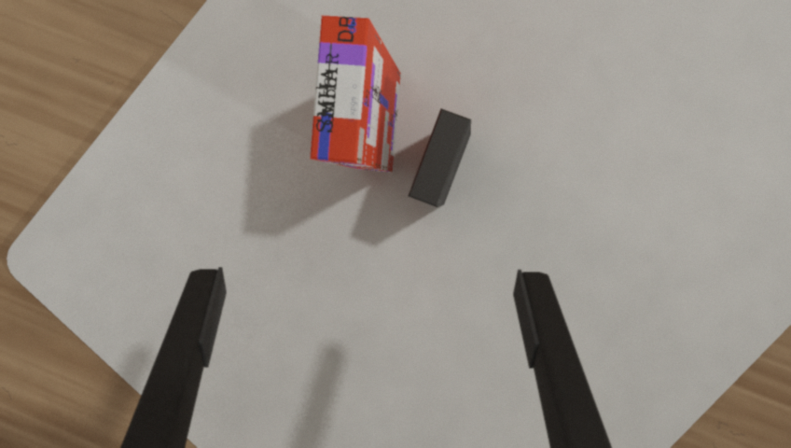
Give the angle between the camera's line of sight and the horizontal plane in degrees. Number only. 83
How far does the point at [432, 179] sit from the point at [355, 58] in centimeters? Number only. 6
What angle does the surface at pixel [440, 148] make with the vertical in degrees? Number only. 90
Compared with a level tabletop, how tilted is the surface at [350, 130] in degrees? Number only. 0
